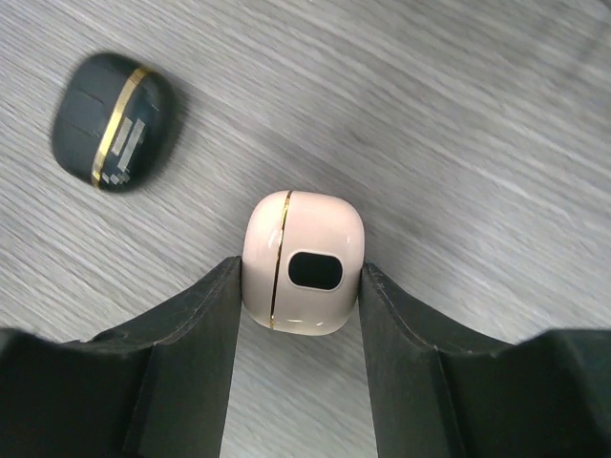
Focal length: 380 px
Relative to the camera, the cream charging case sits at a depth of 131 mm.
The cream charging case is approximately 43 mm in width.
